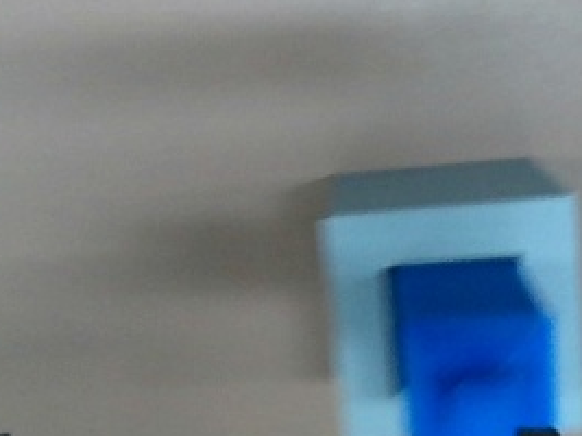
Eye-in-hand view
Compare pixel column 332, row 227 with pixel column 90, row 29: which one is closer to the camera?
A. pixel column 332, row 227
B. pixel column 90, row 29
A. pixel column 332, row 227
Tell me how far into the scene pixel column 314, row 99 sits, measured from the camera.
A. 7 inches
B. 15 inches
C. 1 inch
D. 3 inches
B. 15 inches
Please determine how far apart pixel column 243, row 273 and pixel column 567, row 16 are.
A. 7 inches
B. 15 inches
A. 7 inches
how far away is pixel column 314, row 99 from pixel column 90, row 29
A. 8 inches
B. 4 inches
B. 4 inches
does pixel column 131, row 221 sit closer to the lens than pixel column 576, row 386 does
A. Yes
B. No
B. No
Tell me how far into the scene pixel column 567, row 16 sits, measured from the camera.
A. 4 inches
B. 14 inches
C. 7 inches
B. 14 inches
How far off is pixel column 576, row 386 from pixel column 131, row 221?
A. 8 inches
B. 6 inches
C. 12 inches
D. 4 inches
A. 8 inches
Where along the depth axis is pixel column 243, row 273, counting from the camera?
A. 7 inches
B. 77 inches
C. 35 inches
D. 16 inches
D. 16 inches
